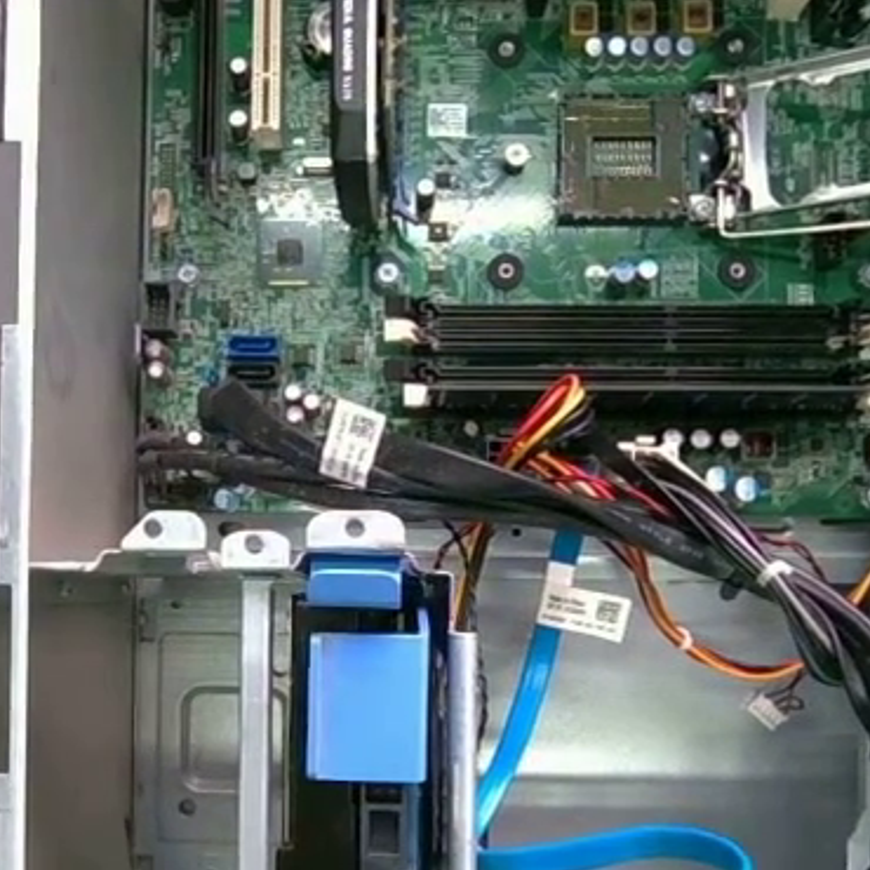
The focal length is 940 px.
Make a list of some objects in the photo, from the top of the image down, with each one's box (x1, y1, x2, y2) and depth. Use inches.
1. metal CPU socket: [560, 99, 689, 223], 12.0 in
2. black RAM slot: [411, 303, 863, 362], 11.8 in
3. black RAM slot: [402, 388, 863, 428], 11.7 in

